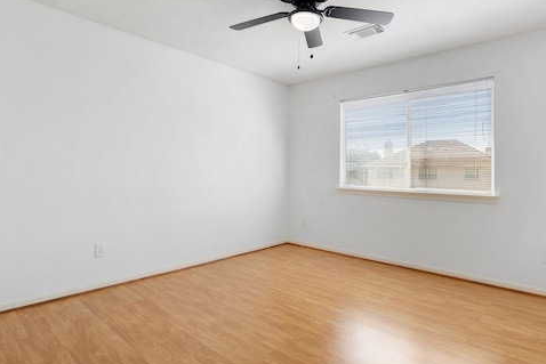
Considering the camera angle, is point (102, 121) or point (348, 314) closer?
point (348, 314)

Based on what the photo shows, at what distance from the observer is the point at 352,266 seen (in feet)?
12.1

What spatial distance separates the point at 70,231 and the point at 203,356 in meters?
1.90

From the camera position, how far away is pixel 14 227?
279 cm

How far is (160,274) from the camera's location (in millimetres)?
3594

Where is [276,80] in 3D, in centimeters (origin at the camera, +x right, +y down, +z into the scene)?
(9, -158, 480)

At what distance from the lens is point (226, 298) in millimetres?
2863

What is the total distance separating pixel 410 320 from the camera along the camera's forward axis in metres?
2.27

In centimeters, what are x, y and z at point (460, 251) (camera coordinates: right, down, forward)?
(207, 76, 312)

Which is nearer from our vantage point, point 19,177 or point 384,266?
point 19,177

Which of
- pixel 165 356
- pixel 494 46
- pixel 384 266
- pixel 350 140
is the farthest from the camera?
pixel 350 140

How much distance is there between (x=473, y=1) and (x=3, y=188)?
13.4 ft

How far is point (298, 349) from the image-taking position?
1.96m

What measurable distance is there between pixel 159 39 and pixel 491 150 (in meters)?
3.72

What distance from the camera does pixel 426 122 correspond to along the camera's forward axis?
347cm

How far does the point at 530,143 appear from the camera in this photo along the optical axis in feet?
8.73

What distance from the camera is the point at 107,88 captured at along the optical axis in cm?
325

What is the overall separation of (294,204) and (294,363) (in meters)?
3.26

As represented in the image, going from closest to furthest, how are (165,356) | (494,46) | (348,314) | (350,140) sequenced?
(165,356) → (348,314) → (494,46) → (350,140)

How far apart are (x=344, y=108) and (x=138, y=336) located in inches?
142

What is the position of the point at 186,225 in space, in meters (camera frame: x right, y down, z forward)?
(-1.02, 0.53, 3.85)

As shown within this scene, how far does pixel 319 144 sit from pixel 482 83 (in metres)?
2.25

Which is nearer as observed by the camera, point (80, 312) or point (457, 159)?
point (80, 312)
